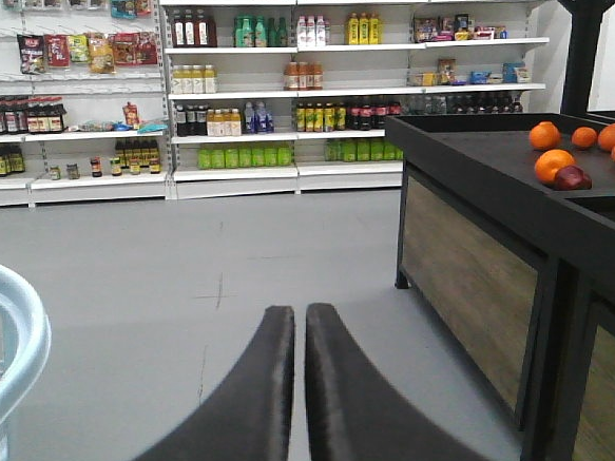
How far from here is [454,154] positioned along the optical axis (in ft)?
4.659

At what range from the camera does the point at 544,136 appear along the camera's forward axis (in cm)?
169.3

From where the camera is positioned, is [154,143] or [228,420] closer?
[228,420]

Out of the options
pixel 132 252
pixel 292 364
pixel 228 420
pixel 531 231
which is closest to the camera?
pixel 228 420

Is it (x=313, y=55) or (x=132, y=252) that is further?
(x=313, y=55)

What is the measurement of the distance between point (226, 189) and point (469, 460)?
368.7 cm

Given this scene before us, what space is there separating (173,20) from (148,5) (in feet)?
0.844

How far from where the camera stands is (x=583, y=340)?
40.46 inches

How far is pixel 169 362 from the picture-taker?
1.794 meters

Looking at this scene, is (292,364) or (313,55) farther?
(313,55)

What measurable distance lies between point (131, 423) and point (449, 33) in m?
3.340

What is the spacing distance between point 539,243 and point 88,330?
163.4 centimetres

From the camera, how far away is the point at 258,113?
366.3 cm

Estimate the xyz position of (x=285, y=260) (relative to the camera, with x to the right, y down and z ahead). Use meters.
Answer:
(-0.114, 0.149, 2.626)

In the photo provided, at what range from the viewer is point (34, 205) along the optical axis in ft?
11.581

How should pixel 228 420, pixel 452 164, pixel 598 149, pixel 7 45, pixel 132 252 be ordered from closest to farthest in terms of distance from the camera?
pixel 228 420, pixel 452 164, pixel 598 149, pixel 132 252, pixel 7 45

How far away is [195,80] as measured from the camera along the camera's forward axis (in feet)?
11.422

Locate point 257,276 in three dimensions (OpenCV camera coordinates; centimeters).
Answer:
(-23.4, 21.8, 244.1)

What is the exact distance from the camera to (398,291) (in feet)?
7.467

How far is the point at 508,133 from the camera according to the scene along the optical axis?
2.058m

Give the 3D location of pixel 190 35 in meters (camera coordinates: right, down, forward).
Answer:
(-0.775, -1.291, 3.396)

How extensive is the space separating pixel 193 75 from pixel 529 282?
2.826m

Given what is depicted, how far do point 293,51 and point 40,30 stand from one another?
1.744 meters
